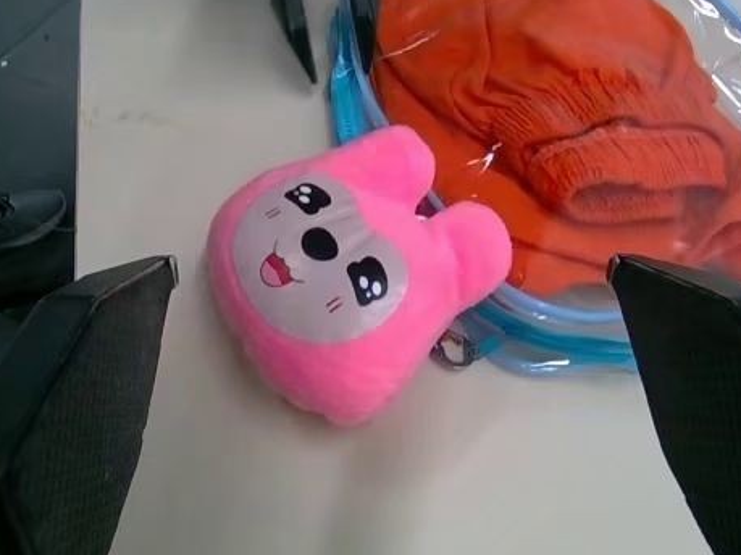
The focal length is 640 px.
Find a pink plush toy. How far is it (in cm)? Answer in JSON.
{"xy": [338, 286], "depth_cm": 19.1}
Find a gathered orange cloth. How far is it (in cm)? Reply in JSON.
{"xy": [556, 92], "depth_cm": 28.0}
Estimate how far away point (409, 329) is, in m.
0.193
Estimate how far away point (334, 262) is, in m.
0.195
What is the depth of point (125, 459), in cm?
8.0
